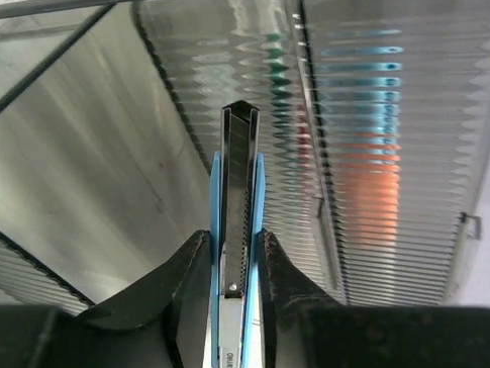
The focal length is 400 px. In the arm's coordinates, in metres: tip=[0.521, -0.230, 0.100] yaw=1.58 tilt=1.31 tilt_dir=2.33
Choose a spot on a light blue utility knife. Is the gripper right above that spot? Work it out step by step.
Light blue utility knife: pixel (234, 212)
Spot straight below the gripper: (67, 222)
Offset right in the image: about -0.019 m (as if seen from straight overhead; perspective puts the point's pixel right of the landing spot)
Offset up in the image: about 0.014 m
Image right, in the arm's axes = (cos(yaw), sin(yaw)) = (cos(1.58), sin(1.58)) = (-0.009, 1.000)
Image up, in the arm's axes = (-sin(yaw), cos(yaw)) = (-1.000, -0.009)
Move = offset right * image right + offset up * image up = -0.019 * (-0.009, 1.000) + 0.014 * (-1.000, -0.009) = (-0.014, -0.019) m
New position = tip + move = (0.521, -0.230) + (-0.014, -0.019) = (0.507, -0.249) m
Length of the move = sqrt((-0.014)^2 + (-0.019)^2) = 0.024 m
Lined up (within 0.02 m)? 0.024 >= 0.02, so no
